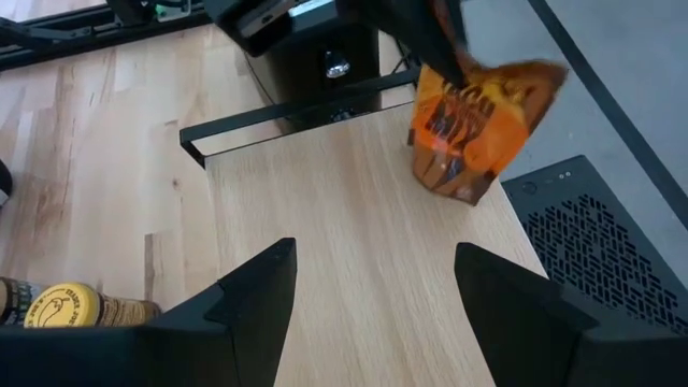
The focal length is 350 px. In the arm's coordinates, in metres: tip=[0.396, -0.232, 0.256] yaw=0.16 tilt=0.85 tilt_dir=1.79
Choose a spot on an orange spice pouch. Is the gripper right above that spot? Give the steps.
Orange spice pouch: at (478, 128)
Spot straight below the gripper: (375, 315)
Gap right in the image ≈ 0.055 m
Gap up in the image ≈ 0.079 m
Image right, in the arm's axes = (cos(yaw), sin(yaw)) = (cos(0.16), sin(0.16)) = (0.987, 0.159)
Image up, in the arm's axes = (-sin(yaw), cos(yaw)) = (-0.159, 0.987)
Move = gap right * image right + gap up * image up = 0.055 * (0.987, 0.159) + 0.079 * (-0.159, 0.987) = (0.042, 0.087) m
Goal = tip + move = (0.396, -0.232) + (0.042, 0.087) = (0.438, -0.145) m
Distance to move = sqrt(0.042^2 + 0.087^2) = 0.097 m
Lined up (within 0.02 m)? 0.097 >= 0.02, so no
